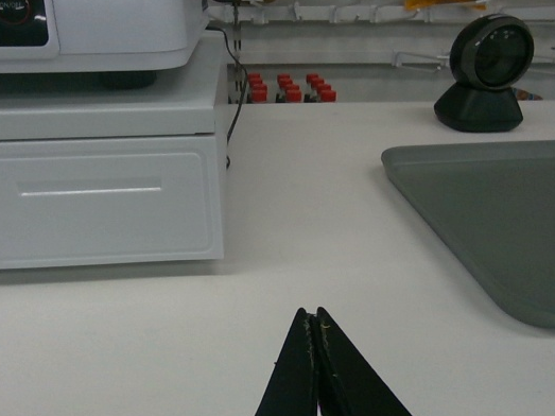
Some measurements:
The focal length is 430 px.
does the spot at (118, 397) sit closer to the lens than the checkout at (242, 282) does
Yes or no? Yes
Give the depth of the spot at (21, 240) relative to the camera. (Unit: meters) 0.247 meters
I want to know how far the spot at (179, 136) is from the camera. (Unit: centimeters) 23.1 centimeters
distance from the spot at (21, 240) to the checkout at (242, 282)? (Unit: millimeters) 134 millimeters
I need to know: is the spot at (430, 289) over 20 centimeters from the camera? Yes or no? Yes
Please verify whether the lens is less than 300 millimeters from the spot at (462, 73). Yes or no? No
